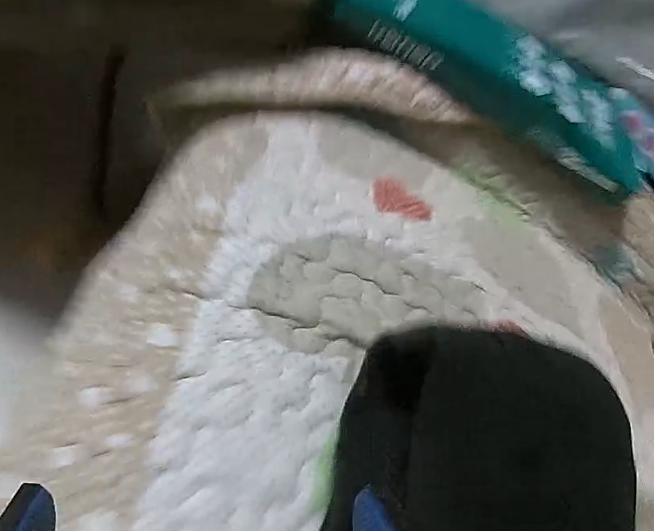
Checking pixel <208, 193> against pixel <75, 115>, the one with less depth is pixel <208, 193>.
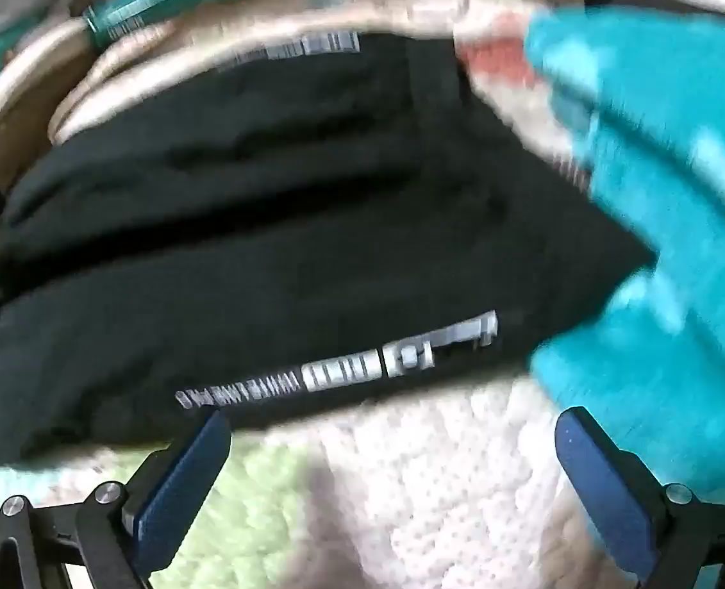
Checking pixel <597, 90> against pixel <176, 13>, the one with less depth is pixel <597, 90>.
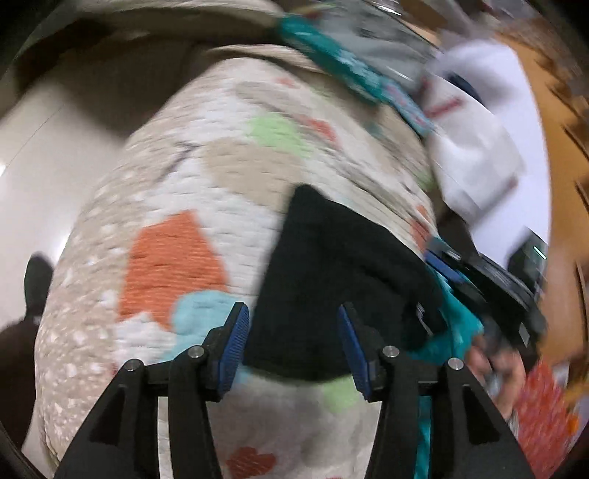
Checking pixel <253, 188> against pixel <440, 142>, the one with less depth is pixel <253, 188>.
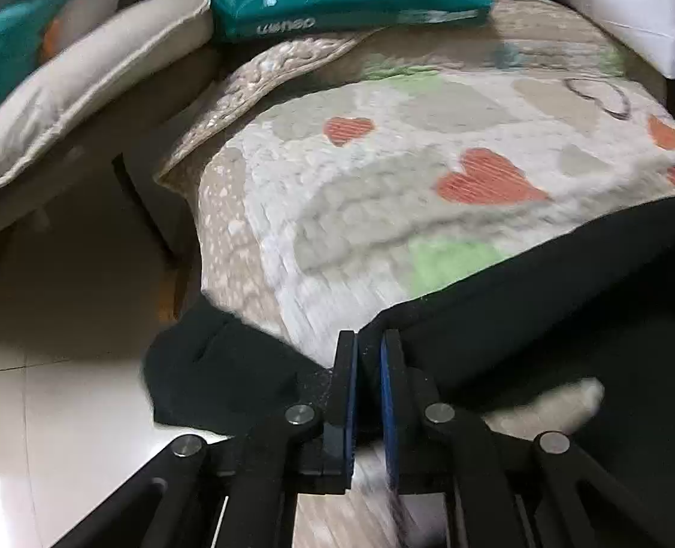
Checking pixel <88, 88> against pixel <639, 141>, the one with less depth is pixel <88, 88>.
